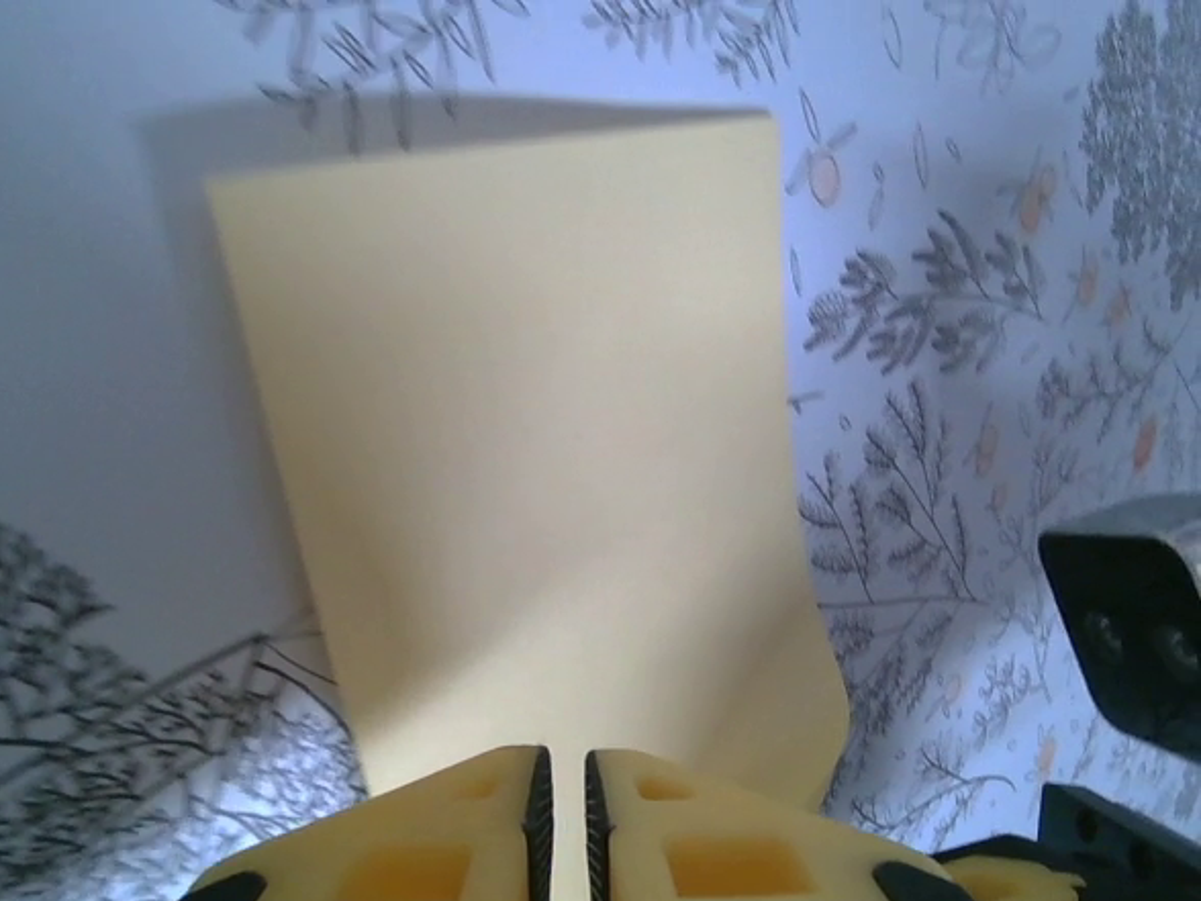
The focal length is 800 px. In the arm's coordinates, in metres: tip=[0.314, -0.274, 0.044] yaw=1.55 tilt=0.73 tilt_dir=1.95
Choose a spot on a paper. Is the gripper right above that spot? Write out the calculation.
Paper: pixel (527, 409)
Where the gripper would land: (443, 701)
Error right in the image ≈ 0.015 m
Error up in the image ≈ 0.041 m
Image right, in the arm's axes = (cos(yaw), sin(yaw)) = (cos(1.55), sin(1.55)) = (0.021, 1.000)
Image up, in the arm's axes = (-sin(yaw), cos(yaw)) = (-1.000, 0.021)
Move = error right × image right + error up × image up = 0.015 × (0.021, 1.000) + 0.041 × (-1.000, 0.021) = (-0.041, 0.016) m
New position = tip + move = (0.314, -0.274) + (-0.041, 0.016) = (0.273, -0.258) m
Distance to move = √((-0.041)² + 0.016²) = 0.044 m
Lined up (within 0.02 m)? 0.044 ≥ 0.02, so no
